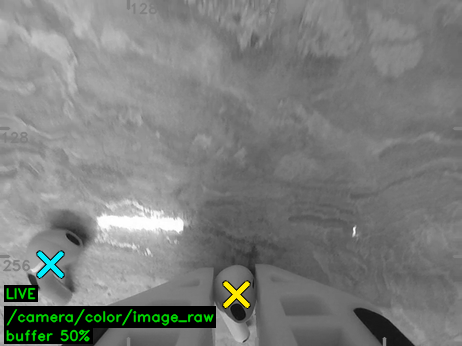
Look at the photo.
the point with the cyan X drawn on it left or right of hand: Left
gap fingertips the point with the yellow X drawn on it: 0.8cm
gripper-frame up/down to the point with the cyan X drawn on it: Up: 0.7cm
